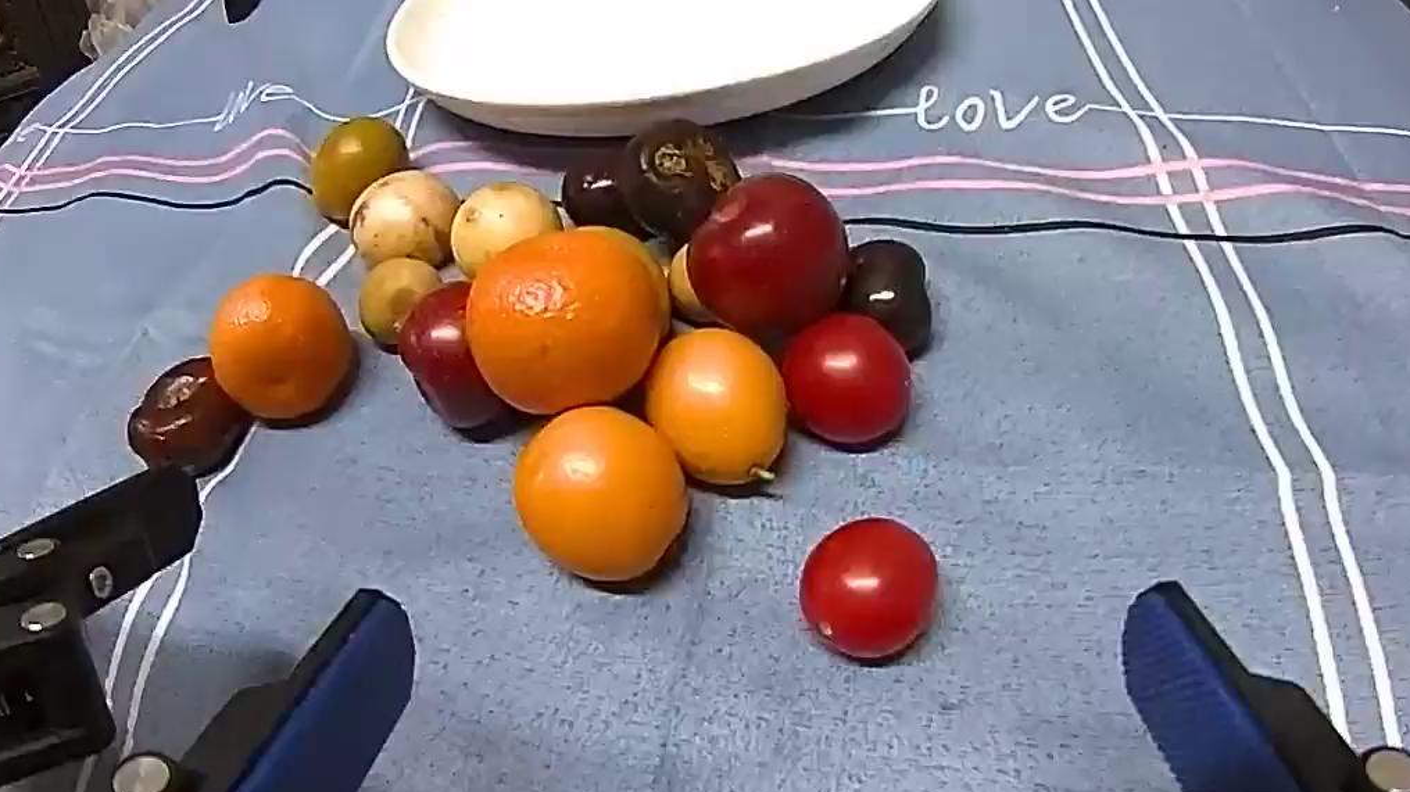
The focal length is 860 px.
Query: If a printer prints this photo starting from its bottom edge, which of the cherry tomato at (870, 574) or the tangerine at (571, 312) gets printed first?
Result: the cherry tomato
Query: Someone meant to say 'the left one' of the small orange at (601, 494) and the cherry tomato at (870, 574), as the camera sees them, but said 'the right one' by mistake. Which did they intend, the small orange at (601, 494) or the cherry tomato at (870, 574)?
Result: the small orange
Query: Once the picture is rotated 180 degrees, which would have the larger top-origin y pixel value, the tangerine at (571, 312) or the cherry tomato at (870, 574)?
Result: the tangerine
